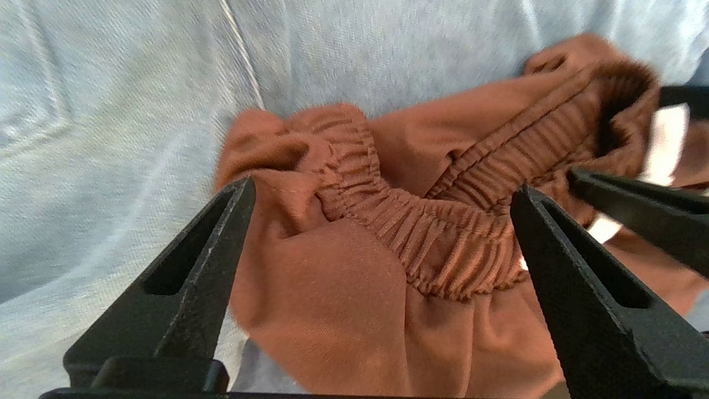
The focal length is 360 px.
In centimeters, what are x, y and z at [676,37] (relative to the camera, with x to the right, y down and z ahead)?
(24.6, -12.7, 27.1)

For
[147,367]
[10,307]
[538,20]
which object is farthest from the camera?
[538,20]

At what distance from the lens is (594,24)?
239 millimetres

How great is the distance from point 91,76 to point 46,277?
9.1cm

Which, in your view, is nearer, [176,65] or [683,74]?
[176,65]

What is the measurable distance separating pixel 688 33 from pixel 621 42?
0.075 metres

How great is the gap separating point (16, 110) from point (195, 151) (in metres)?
0.068

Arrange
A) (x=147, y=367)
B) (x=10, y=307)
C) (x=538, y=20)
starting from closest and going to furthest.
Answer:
(x=147, y=367)
(x=10, y=307)
(x=538, y=20)

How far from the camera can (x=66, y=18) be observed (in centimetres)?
14.7

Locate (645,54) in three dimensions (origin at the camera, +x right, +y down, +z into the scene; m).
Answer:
(0.218, -0.112, 0.265)

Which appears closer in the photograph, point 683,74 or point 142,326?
point 142,326

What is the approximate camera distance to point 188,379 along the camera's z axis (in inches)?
2.39

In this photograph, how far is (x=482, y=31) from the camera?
0.216 m

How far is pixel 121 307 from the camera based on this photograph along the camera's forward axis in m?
0.073

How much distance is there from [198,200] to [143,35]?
78 millimetres

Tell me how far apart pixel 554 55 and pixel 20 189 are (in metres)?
0.291

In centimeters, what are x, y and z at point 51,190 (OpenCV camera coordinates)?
(-13.2, -0.6, 15.4)

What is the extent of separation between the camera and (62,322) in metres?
0.155

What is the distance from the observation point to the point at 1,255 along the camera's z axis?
148 millimetres

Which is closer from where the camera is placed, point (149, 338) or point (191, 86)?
point (149, 338)

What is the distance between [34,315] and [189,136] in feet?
0.330

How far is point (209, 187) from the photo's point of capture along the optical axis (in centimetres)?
18.0

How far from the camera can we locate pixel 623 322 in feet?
0.238
